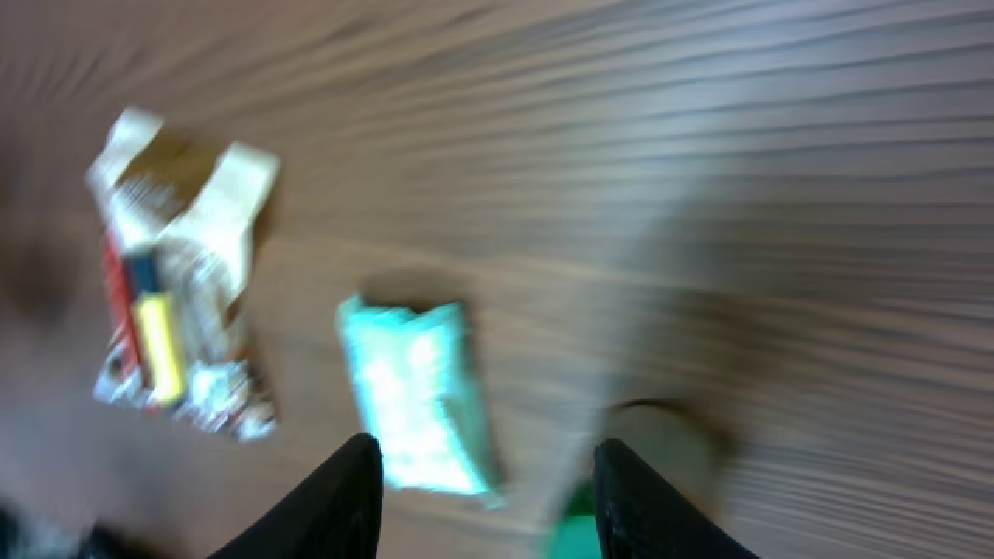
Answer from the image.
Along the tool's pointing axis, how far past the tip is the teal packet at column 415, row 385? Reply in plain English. Projected onto the approach axis, the distance from the fingertips to the teal packet at column 415, row 385 comes to 0.155 metres.
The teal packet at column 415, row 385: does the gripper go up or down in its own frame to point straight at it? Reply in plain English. To aim directly at the teal packet at column 415, row 385, the end effector must shift, in its own frame, down.
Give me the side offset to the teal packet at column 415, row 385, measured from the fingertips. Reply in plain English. Laterally, the teal packet at column 415, row 385 lies away from the gripper tips by 0.043 metres left.
